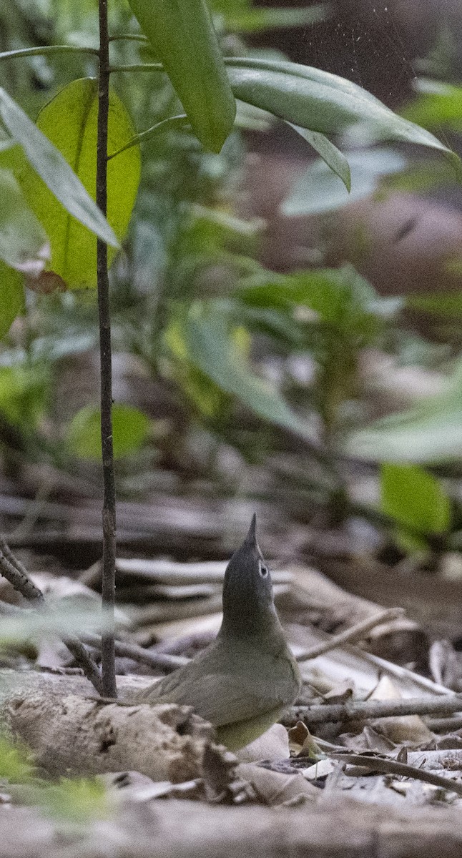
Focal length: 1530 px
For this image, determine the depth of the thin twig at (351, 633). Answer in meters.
0.828
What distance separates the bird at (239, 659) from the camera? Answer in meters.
0.673
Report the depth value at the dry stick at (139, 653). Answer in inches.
30.4
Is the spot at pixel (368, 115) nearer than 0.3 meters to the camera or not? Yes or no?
no
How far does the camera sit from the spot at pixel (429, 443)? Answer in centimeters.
104.1
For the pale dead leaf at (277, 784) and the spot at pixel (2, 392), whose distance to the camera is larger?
spot at pixel (2, 392)
